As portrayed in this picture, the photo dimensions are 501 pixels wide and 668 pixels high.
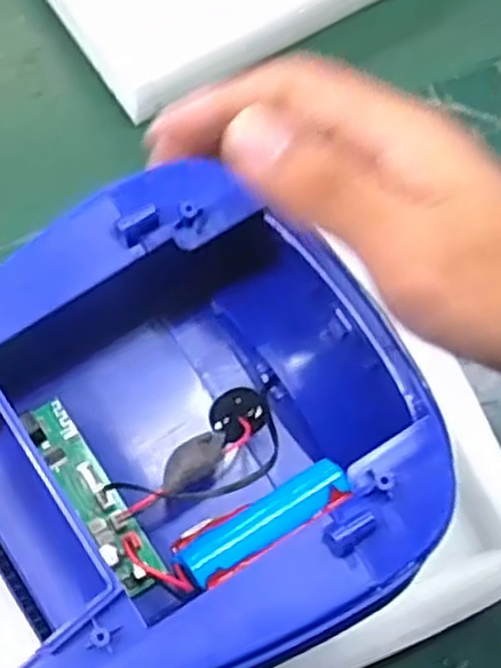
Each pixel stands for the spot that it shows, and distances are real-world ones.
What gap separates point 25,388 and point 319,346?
0.115 meters

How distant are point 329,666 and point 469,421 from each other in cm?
16.3

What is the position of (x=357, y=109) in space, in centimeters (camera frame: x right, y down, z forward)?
(3.3, -7.1, 27.7)

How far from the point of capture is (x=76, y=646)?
23.3 centimetres

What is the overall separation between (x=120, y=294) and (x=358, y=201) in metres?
0.108

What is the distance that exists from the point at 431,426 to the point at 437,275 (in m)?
0.051

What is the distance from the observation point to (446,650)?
464mm

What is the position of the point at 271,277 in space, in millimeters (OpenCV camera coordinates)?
(7, -20, 311)

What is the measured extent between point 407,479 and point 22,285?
0.481 feet

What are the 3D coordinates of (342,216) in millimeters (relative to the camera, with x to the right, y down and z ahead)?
(26, -34, 251)

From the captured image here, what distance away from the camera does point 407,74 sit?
75.5 cm

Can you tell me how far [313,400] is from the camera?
0.983 ft

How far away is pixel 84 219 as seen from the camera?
28.4cm

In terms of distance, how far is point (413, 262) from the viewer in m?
0.249

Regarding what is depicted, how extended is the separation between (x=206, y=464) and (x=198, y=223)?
84 millimetres

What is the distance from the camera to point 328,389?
0.983 feet

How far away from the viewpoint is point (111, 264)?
27.9cm

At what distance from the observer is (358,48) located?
2.404ft
